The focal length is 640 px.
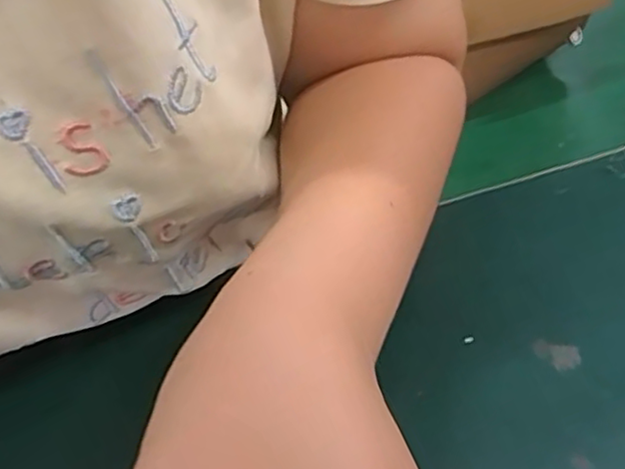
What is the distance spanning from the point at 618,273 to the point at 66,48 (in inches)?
10.43

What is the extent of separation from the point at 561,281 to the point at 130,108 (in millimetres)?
215

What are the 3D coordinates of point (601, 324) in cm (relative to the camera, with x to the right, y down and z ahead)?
(13.9, 4.3, 29.3)

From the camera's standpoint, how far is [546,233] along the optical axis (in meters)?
0.329

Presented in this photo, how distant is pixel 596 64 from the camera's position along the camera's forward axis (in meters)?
1.516

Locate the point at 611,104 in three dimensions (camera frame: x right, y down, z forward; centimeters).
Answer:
(67.0, -28.8, 140.3)

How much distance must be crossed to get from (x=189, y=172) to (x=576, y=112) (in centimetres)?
136.9

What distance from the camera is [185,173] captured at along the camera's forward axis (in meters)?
0.220

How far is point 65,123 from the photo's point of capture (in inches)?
8.00

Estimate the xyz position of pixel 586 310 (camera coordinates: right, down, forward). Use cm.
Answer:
(13.4, 3.7, 29.8)

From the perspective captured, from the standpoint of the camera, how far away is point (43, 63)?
0.635 feet

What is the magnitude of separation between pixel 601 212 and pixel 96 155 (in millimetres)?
260

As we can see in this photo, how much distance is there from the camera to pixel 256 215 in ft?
0.986

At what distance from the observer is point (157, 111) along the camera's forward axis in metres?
0.204

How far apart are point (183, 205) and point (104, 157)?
30mm

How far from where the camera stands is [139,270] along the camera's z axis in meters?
0.250

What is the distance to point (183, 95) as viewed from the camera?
0.208m
